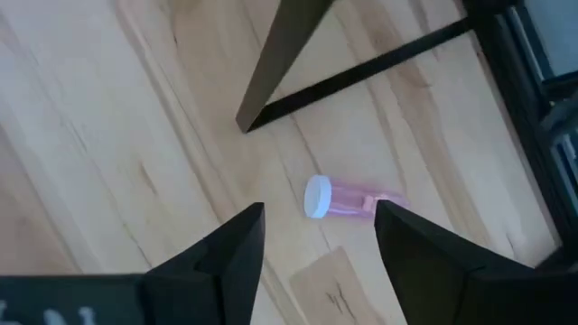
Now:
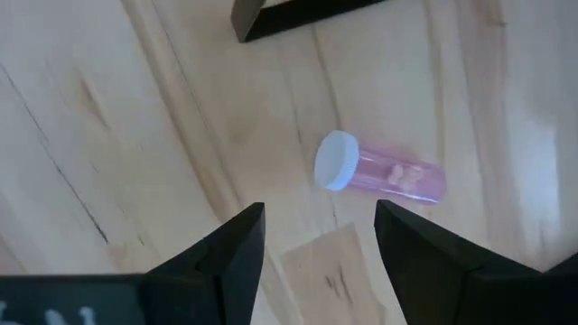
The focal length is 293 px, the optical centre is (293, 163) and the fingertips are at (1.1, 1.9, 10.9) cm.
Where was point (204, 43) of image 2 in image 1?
[220, 136]
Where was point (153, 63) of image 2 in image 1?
[186, 149]
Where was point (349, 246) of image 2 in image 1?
[342, 266]
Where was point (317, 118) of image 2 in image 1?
[301, 169]
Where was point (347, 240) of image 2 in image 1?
[340, 261]
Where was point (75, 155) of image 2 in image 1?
[135, 213]
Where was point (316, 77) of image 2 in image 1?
[297, 143]
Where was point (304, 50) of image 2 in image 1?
[288, 128]
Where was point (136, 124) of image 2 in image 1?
[176, 189]
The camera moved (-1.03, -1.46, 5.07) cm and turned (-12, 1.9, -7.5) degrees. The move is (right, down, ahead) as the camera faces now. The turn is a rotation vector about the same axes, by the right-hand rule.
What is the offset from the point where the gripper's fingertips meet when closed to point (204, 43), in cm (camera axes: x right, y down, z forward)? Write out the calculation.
Match in image 1: (220, 136)
Lens distortion: small, but there's too little parallax to triangulate reliably
Estimated depth ≈ 11.9 cm
Right of the camera = (x − centre x) × depth ÷ focal length = (204 − 293) × 11.9 ÷ 293 = -3.6 cm
Down from the camera = (y − centre y) × depth ÷ focal length = (43 − 163) × 11.9 ÷ 293 = -4.9 cm
Offset = (right, down, depth) − fingertips = (-3.6, -4.9, 11.9) − (1.1, 1.9, 10.9) = (-4.7, -6.8, 1.0) cm
Between the fingers? no
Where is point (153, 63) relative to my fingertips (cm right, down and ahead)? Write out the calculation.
Match in image 1: (186, 149)
Lens distortion: small
With the camera's turn undone = (186, 149) rotated by (12, -1.9, 7.5) degrees = (178, 70)
Shift in x = 178 − 153 = 25 px
Pixels from centre = 178 − 293 = -115 px
Depth = (focal length × move right − pixels from centre × move ahead) ÷ shift = (293 × (-1.03) − (-115) × 5.07) ÷ 25 = (-301.79 − (-583.05)) ÷ 25 = 281.26 ÷ 25 = 11.3 cm
Right of the camera = (x − centre x) × depth ÷ focal length = (153 − 293) × 11.3 ÷ 293 = -5.4 cm
Down from the camera = (y − centre y) × depth ÷ focal length = (63 − 163) × 11.3 ÷ 293 = -3.9 cm
Offset = (right, down, depth) − fingertips = (-5.4, -3.9, 11.3) − (1.1, 1.9, 10.9) = (-6.5, -5.8, 0.4) cm
Between the fingers? no
